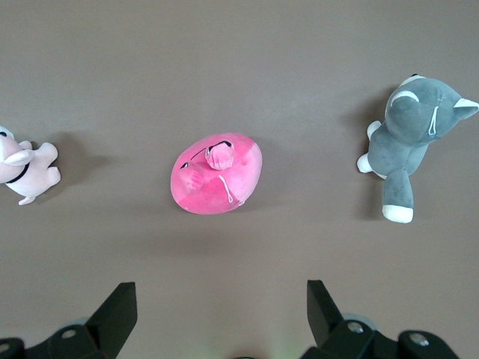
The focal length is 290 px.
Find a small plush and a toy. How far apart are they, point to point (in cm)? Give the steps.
Small plush: at (215, 175), depth ~ 49.2 cm
Toy: at (25, 172), depth ~ 57.9 cm
Difference in the image plane ~ 39.1 cm
Depth difference = 57.9 - 49.2 = 8.7 cm
Straight-line distance = sqrt(difference in the image plane**2 + depth difference**2) = sqrt(39.1**2 + 8.7**2) = 40.1 cm
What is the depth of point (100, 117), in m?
0.641
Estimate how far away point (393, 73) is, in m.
0.609
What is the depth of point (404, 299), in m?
0.664
